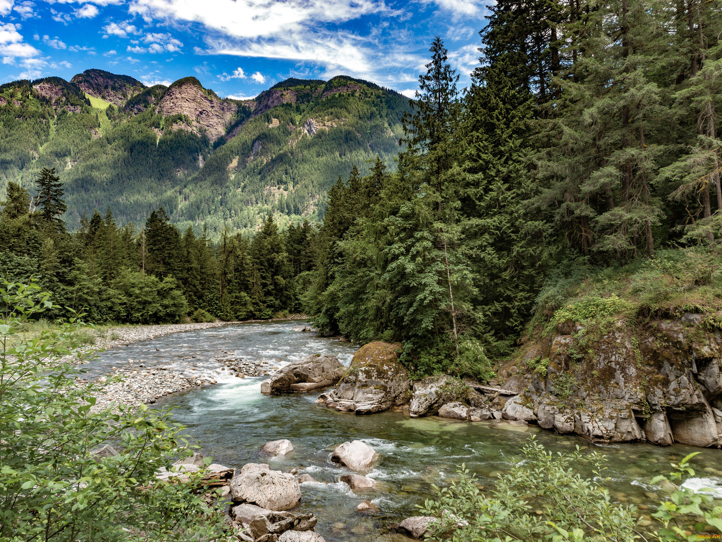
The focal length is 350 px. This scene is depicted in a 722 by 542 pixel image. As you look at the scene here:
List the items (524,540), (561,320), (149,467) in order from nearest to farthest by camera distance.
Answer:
(149,467) < (524,540) < (561,320)

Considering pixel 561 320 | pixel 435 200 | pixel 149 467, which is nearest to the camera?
pixel 149 467

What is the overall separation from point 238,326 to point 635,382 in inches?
1736

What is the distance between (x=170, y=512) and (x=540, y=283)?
60.4 ft

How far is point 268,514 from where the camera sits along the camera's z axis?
23.3 feet

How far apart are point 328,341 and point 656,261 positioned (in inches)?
912

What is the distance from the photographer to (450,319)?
17663 millimetres

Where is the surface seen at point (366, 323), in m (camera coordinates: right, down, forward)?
(0.38, 3.54, 24.04)

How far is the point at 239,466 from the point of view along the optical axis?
971 centimetres

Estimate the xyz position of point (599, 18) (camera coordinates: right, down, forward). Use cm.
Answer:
(1012, -1075, 1543)

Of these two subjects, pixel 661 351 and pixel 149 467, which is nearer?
pixel 149 467

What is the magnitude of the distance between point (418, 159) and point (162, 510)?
1764 centimetres

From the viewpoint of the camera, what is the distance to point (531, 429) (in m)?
12.4

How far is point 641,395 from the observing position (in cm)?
1130

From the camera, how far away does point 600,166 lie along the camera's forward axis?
53.3 feet

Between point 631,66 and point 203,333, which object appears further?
point 203,333

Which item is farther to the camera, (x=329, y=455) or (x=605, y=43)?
(x=605, y=43)

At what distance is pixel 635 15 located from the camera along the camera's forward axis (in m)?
14.8

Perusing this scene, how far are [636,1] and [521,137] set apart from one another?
7.14 m

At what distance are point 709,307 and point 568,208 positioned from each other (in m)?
7.24

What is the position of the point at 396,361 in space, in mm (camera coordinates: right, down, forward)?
(1641, 4230, 16764)

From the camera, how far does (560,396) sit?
12.6 metres

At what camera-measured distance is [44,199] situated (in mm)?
43052
